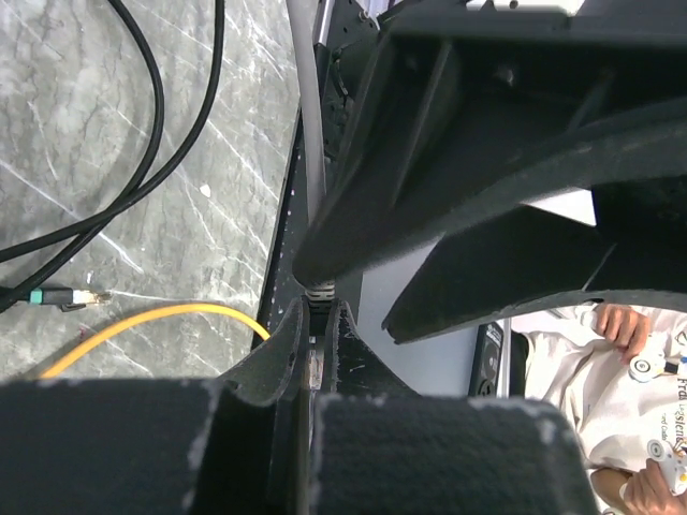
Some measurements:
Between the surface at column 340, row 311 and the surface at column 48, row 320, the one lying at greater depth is the surface at column 48, row 320.
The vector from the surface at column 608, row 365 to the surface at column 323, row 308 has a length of 1042 mm.
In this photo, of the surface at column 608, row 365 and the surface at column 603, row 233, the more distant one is the surface at column 608, row 365.
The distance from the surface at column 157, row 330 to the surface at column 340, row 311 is 213 mm.
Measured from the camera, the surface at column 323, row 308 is 131 mm away.
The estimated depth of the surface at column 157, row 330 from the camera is 294 mm.
